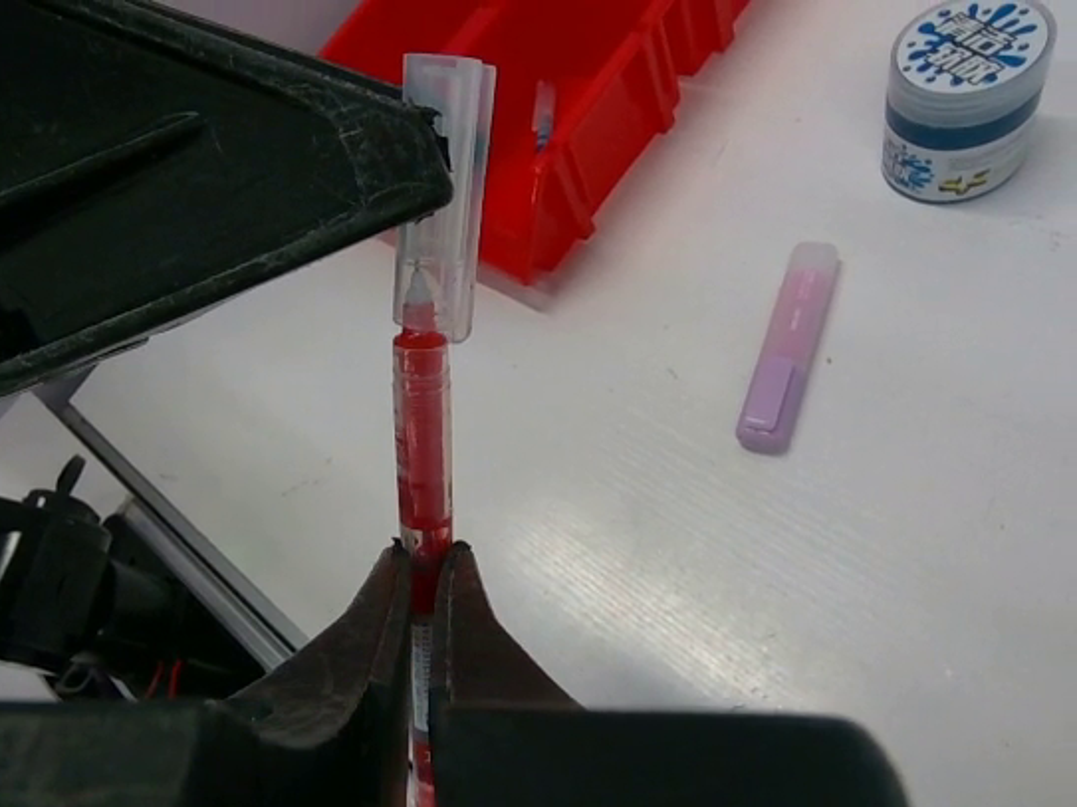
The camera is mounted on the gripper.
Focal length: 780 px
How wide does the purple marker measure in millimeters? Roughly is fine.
24 mm
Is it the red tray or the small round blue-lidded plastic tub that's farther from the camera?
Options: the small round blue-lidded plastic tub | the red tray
the red tray
